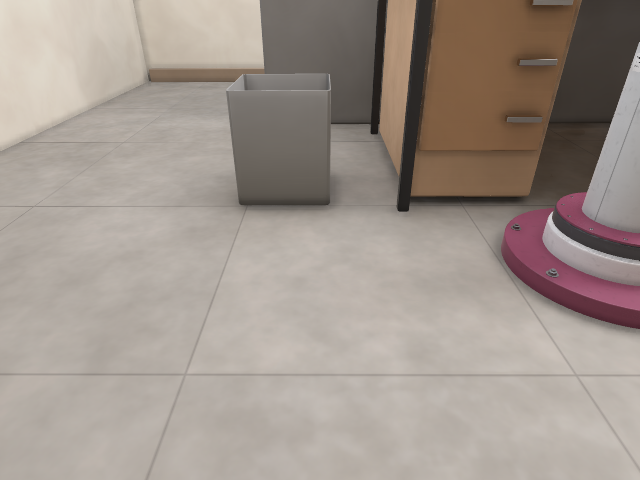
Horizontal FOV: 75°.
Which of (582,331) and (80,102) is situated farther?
(80,102)

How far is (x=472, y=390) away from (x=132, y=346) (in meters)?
0.637

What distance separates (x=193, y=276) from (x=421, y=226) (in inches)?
25.90

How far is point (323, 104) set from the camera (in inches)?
46.68

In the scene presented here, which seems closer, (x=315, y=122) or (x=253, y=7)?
(x=315, y=122)

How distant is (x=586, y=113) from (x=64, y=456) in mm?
2560

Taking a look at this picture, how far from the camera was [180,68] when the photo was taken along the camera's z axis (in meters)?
3.359

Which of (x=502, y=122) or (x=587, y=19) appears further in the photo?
(x=587, y=19)

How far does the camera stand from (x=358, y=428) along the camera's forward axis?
2.131ft

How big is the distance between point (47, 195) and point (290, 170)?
0.866m

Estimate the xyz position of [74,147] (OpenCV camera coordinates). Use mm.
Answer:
(-1126, -424, 1897)

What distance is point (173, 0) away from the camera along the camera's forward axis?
3.140 metres

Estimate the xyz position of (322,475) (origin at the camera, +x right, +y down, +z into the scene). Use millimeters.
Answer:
(4, 334, 586)

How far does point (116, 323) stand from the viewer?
2.833ft

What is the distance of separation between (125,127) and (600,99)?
248.1 centimetres

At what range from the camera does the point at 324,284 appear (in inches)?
38.48

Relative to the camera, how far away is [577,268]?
94.3cm

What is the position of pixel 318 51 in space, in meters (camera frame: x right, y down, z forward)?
(-0.007, -0.925, 2.030)

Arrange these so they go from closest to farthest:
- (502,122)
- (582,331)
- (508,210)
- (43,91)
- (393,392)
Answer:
(393,392) → (582,331) → (502,122) → (508,210) → (43,91)

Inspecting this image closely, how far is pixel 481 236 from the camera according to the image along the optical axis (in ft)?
3.837

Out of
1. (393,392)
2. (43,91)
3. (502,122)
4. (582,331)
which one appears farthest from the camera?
(43,91)

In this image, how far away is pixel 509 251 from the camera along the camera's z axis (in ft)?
3.372

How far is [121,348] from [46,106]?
1.942m
